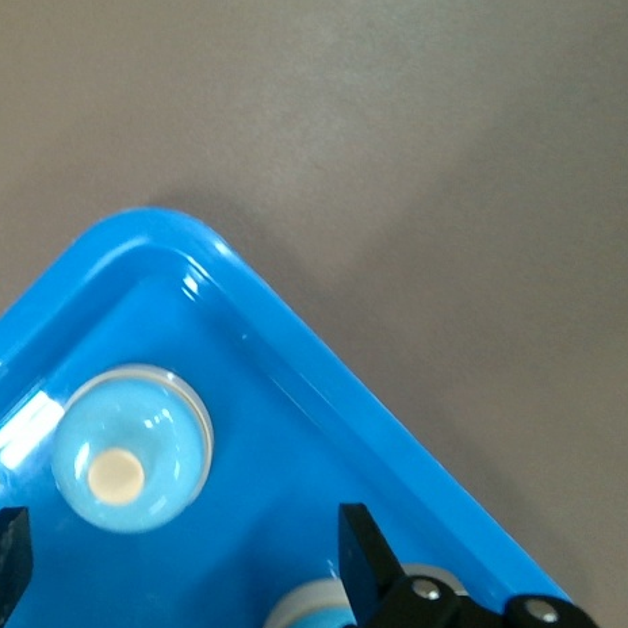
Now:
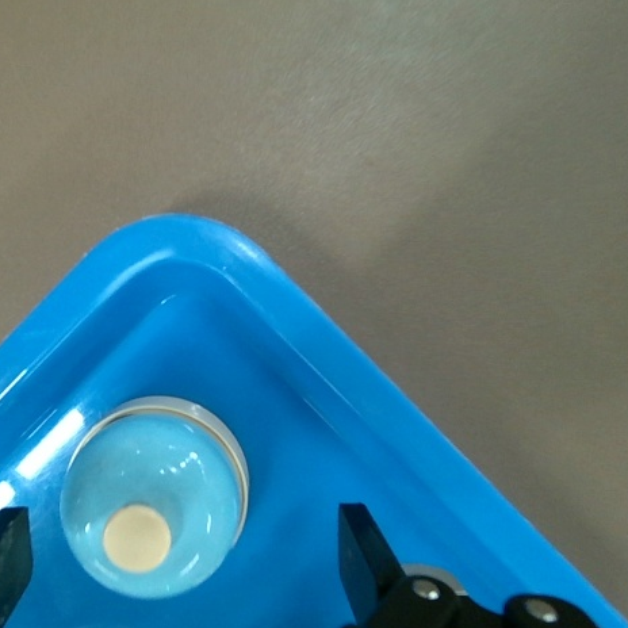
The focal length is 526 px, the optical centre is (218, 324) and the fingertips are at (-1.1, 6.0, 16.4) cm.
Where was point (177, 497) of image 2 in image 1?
[151, 445]
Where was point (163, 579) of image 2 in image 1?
[136, 513]
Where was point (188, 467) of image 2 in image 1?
[161, 422]
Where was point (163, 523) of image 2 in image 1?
[138, 464]
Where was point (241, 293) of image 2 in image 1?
[206, 276]
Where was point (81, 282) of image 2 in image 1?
[70, 264]
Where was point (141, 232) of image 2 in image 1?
[121, 222]
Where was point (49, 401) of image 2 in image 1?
[40, 369]
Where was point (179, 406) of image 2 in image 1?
[155, 372]
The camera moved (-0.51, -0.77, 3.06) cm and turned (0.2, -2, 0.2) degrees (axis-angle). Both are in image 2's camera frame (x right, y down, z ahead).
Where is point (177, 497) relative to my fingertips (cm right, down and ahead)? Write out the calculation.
Same point in image 1: (151, 445)
Lens distortion: small
With the camera's turn undone = (151, 445) rotated by (-0.2, 2, -0.2) degrees = (170, 447)
Parallax in y = 447 - 497 = -50 px
Pixels from centre = 447 - 324 = 123 px
Depth = (focal length * move down - pixels from centre * move ahead) / parallax = (526 * (-0.77) - 123 * 3.06) / (-50) = (-405.02 - 376.38) / (-50) = -781.4 / (-50) = 15.6 cm
Right of the camera = (x - centre x) * depth / focal length = (177 - 218) * 15.6 / 526 = -1.2 cm
Down from the camera = (y - centre y) * depth / focal length = (497 - 324) * 15.6 / 526 = 5.1 cm
From the fingertips = (right, down, depth) - fingertips = (-1.2, 5.1, 15.6) - (-1.1, 6.0, 16.4) = (-0.1, -0.9, -0.8) cm
Between the fingers? yes
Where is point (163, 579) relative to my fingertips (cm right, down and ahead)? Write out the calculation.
Same point in image 1: (136, 513)
Lens distortion: small
With the camera's turn undone = (136, 513) rotated by (-0.2, 2, -0.2) degrees = (155, 514)
Parallax in y = 514 - 579 = -65 px
Pixels from centre = 514 - 324 = 190 px
Depth = (focal length * move down - pixels from centre * move ahead) / parallax = (526 * (-0.77) - 190 * 3.06) / (-65) = (-405.02 - 581.4) / (-65) = -986.42 / (-65) = 15.2 cm
Right of the camera = (x - centre x) * depth / focal length = (163 - 218) * 15.2 / 526 = -1.6 cm
Down from the camera = (y - centre y) * depth / focal length = (579 - 324) * 15.2 / 526 = 7.4 cm
From the fingertips = (right, down, depth) - fingertips = (-1.6, 7.4, 15.2) - (-1.1, 6.0, 16.4) = (-0.5, 1.4, -1.2) cm
Between the fingers? maybe
